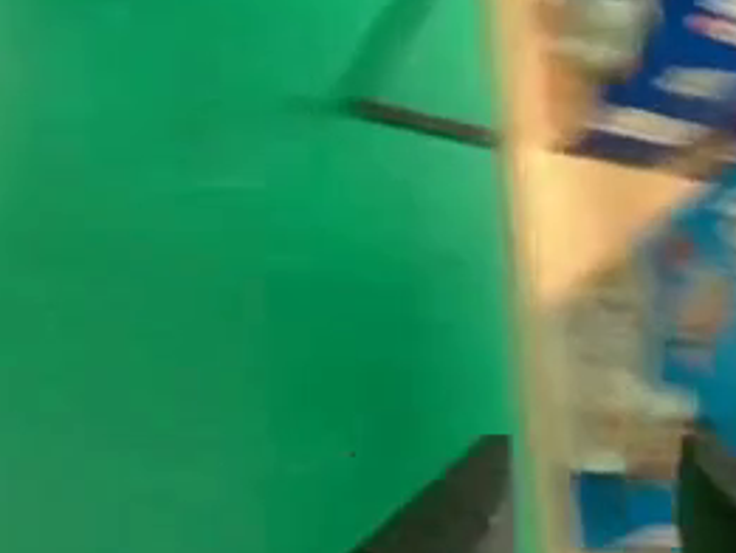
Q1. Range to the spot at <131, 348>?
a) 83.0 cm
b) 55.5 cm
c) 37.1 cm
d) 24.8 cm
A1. c) 37.1 cm

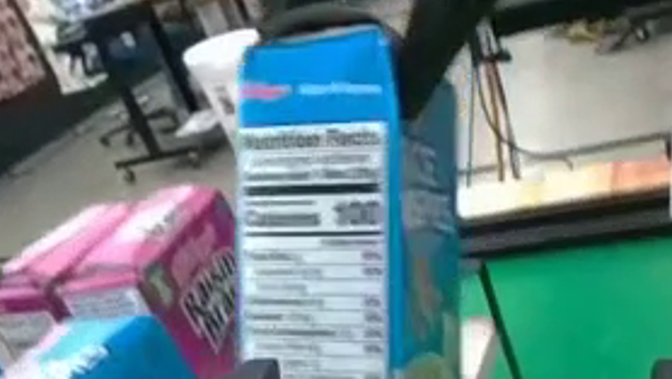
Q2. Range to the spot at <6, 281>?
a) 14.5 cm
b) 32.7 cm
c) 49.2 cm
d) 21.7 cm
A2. b) 32.7 cm

